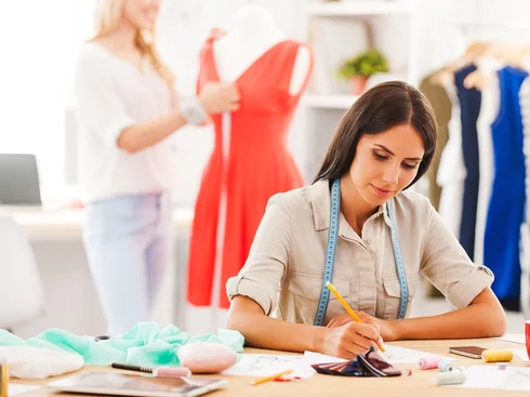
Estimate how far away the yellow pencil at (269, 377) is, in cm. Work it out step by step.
Opposite edges: (250, 383), (291, 371)
True size across the view ≈ 8.8 cm
Apparent size = sqrt((291 - 250)^2 + (383 - 371)^2) = 43 px
Focal length ≈ 1540 px
Depth = focal length * true size / apparent size = 1540 * 8.8 / 43 = 315.2 cm
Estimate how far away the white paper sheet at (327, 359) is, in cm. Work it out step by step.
Opposite edges: (303, 353), (347, 360)
True size across the view ≈ 9.8 cm
Apparent size = sqrt((347 - 303)^2 + (360 - 353)^2) = 45 px
Depth = focal length * true size / apparent size = 1540 * 9.8 / 45 = 335.4 cm
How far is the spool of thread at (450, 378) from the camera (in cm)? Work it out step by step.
Opposite edges: (434, 378), (466, 376)
True size across the view ≈ 6.6 cm
Apparent size = sqrt((466 - 434)^2 + (378 - 376)^2) = 32 px
Depth = focal length * true size / apparent size = 1540 * 6.6 / 32 = 317.6 cm
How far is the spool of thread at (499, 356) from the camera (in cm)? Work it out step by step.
Opposite edges: (481, 356), (513, 356)
True size across the view ≈ 7.1 cm
Apparent size = 513 - 481 = 32 px
Depth = focal length * true size / apparent size = 1540 * 7.1 / 32 = 341.7 cm
